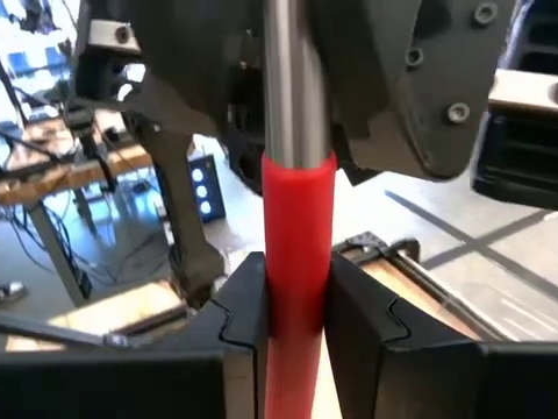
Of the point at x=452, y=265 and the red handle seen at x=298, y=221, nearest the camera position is the red handle seen at x=298, y=221.
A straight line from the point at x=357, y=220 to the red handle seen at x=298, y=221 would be 7.8 feet long.
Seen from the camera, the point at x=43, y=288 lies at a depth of 6.3 feet.
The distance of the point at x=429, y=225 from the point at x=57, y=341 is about 6.9 feet.
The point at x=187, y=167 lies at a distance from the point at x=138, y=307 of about 1.2 feet.
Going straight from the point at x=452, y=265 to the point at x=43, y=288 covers 6.9 feet.
